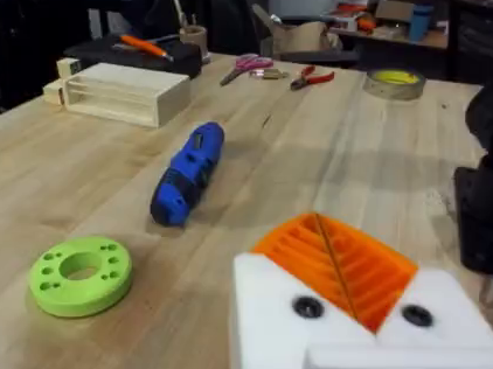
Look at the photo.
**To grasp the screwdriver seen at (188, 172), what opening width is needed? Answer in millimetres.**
About 50 millimetres, judging by the image.

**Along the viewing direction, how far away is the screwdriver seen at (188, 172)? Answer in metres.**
The depth is 0.483 metres.

